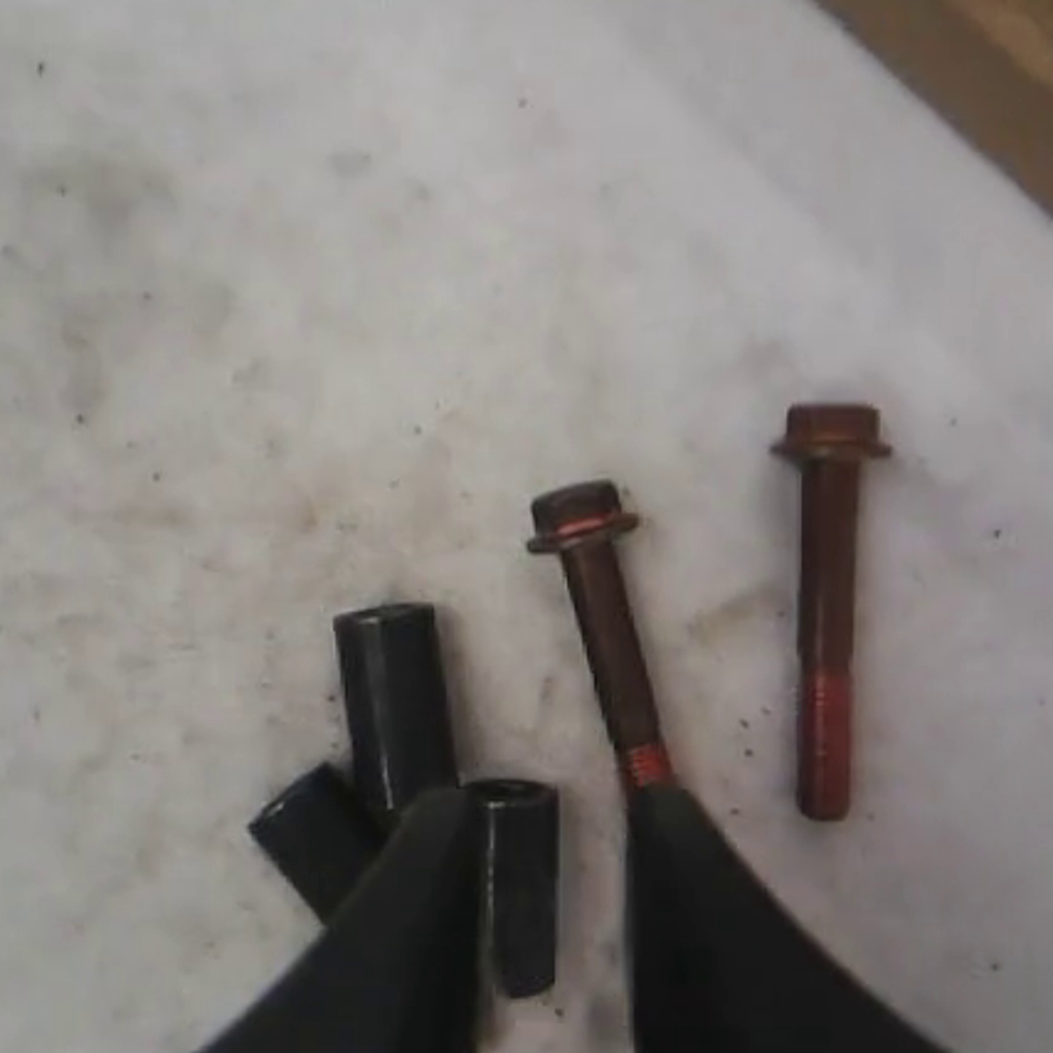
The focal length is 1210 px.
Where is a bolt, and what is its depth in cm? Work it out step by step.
Location: (827, 442)
Edges: (832, 405), (832, 819)
Apparent size = 819 - 405 = 414 px
True size ~ 7.2 cm
Distance from the camera = focal length * true size / apparent size = 1210 * 7.2 / 414 = 21.0 cm
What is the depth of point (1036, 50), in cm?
17.8
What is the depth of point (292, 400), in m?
0.219
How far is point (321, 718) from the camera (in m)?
0.220
